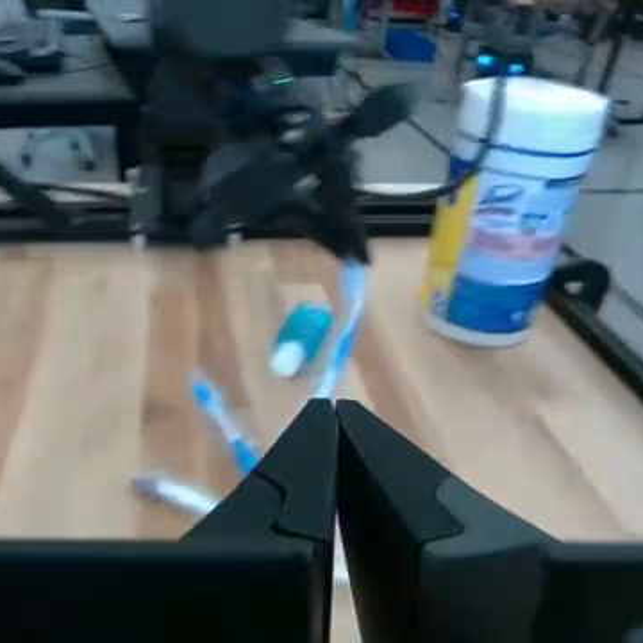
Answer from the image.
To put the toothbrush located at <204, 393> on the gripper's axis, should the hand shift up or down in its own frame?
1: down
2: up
1
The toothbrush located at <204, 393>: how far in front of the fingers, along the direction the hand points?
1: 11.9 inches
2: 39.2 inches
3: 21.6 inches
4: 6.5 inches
1
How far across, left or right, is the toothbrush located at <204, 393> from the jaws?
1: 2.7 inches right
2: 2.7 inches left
2
